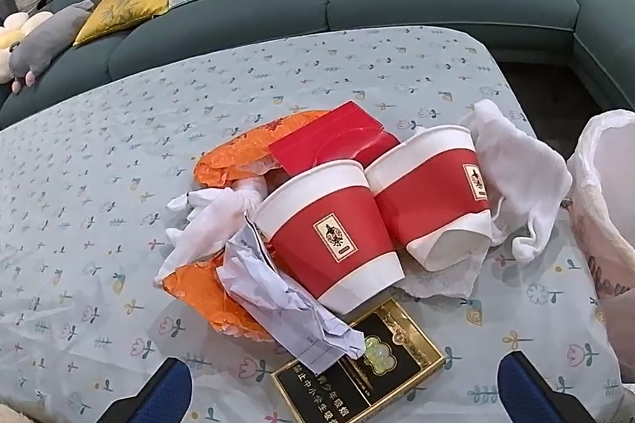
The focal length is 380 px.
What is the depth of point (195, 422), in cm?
23.0
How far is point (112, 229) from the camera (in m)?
0.35
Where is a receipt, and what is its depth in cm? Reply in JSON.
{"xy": [270, 295], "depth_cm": 21.4}
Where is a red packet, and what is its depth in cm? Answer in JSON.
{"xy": [345, 132], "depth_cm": 30.6}
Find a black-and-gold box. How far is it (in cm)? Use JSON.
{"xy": [328, 403], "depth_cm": 21.6}
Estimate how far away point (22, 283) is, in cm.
33.2
